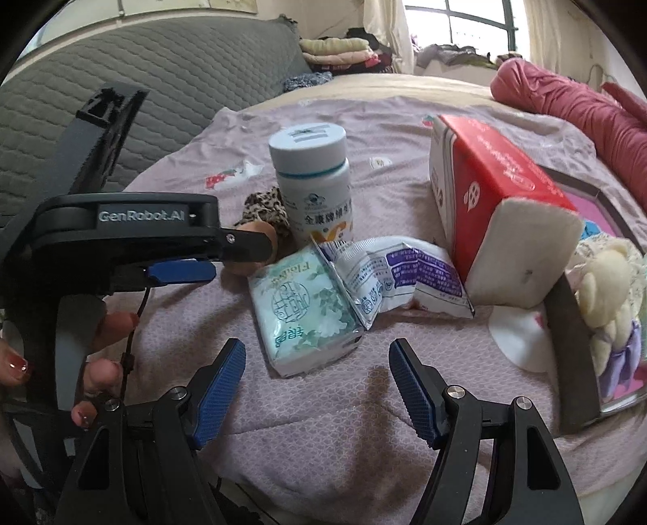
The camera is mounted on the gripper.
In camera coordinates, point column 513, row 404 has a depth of 6.0 centimeters.
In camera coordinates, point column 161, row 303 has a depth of 19.2 centimeters.
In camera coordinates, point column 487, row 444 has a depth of 8.9 centimeters.
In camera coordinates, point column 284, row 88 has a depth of 108.2 centimeters.
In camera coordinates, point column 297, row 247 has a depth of 19.2 centimeters.
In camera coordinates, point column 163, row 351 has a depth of 16.2 centimeters.
